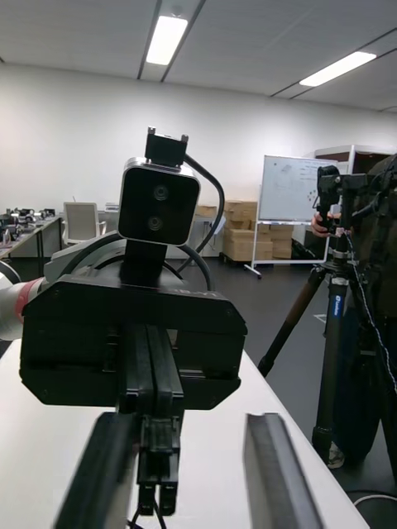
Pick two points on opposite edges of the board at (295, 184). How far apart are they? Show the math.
Real size ~ 91.3 cm
Edge pixels: (291, 220), (298, 158)
Apparent size = sqrt((298 - 291)**2 + (220 - 158)**2) = 62 px
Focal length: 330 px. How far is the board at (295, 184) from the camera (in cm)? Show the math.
Distance from the camera = focal length * real size / apparent size = 330 * 91.3 / 62 = 486.0 cm
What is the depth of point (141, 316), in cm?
16.6
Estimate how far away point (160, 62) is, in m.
4.26
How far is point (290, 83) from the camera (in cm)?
485.4
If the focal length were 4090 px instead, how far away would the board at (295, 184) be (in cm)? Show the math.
Distance from the camera = focal length * real size / apparent size = 4090 * 91.3 / 62 = 6022.9 cm
